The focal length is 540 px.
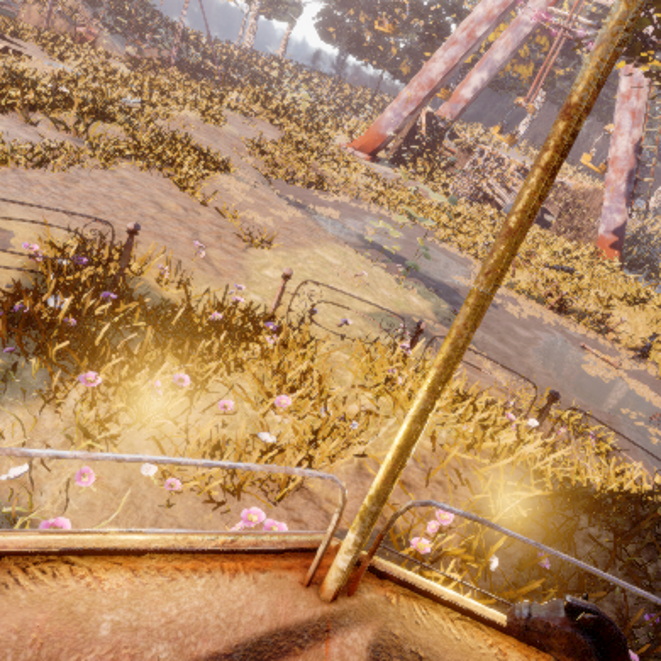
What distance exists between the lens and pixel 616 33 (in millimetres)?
1597

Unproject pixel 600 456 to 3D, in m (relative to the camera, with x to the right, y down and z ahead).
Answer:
(4.41, 2.02, 8.69)

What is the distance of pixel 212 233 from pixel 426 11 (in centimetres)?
4092

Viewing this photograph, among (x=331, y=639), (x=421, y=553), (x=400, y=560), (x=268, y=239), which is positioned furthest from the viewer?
(x=268, y=239)

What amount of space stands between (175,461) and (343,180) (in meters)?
21.1

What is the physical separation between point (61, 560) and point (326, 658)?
1184 millimetres

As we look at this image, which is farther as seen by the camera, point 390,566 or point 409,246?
point 409,246

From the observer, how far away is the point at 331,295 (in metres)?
9.64

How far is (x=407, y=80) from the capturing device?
52.2m

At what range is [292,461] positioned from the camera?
5238 millimetres

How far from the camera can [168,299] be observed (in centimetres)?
699

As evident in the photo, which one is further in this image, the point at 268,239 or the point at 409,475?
the point at 268,239

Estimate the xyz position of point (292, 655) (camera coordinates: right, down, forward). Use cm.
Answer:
(-15, 135, 247)

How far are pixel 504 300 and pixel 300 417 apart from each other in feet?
39.0

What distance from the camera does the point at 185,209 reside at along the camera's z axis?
10.9m

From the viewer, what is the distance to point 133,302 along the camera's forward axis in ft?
21.2

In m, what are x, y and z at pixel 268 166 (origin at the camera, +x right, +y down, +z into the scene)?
(-2.15, -5.89, 19.04)

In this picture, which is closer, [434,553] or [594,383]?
[434,553]

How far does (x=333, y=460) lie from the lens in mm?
5339

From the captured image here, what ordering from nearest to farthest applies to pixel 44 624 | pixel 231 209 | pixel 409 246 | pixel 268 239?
pixel 44 624 < pixel 268 239 < pixel 231 209 < pixel 409 246

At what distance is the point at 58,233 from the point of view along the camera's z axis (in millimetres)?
8064

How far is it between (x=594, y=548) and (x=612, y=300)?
1420 cm

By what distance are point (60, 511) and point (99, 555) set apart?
7.90 feet
